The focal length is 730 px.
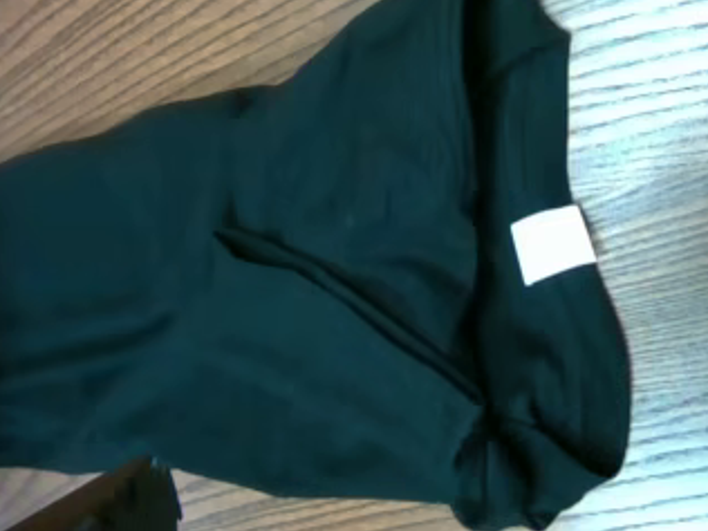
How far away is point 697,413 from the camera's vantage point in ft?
0.95

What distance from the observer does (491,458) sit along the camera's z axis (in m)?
0.31

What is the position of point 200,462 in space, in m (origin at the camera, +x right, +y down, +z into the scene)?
(-0.080, 0.105, 0.412)

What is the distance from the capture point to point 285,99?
32.4 centimetres

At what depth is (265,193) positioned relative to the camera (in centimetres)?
34.0

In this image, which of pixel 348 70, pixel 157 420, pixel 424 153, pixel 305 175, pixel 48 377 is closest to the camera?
pixel 424 153

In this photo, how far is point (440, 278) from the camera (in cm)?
29.9

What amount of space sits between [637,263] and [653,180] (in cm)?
3.5

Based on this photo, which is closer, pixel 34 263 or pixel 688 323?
pixel 688 323

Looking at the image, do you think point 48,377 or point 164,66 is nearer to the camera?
point 164,66

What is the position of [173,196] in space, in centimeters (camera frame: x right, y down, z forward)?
(-8.7, -3.5, 37.5)

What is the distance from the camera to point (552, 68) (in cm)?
28.3

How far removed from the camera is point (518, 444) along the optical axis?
1.034 ft

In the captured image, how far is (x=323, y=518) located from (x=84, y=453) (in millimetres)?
155

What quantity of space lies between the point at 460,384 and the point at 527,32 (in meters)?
0.14

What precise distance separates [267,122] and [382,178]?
0.217 feet

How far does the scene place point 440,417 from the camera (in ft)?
0.99

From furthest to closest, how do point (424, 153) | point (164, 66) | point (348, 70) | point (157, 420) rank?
point (157, 420), point (164, 66), point (348, 70), point (424, 153)

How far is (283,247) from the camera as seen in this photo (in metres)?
0.34

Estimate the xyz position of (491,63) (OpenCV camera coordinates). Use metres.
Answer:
(0.056, -0.082, 0.288)

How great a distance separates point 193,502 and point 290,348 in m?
0.16

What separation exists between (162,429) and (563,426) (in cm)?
22.3

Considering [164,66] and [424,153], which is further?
[164,66]
